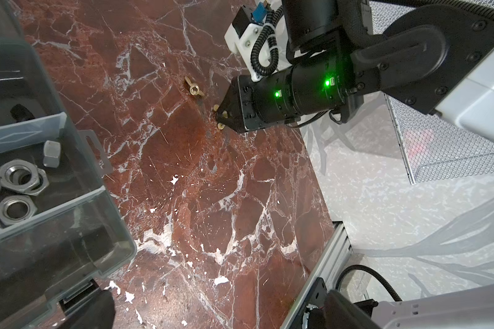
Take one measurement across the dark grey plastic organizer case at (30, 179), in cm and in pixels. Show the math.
True size: about 20.8 cm
Endpoints: (30, 46), (30, 328)
Size in pixels = 328 - 46 = 282 px
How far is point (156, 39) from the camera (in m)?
0.312
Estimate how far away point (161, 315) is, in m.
0.253
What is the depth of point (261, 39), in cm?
26.0
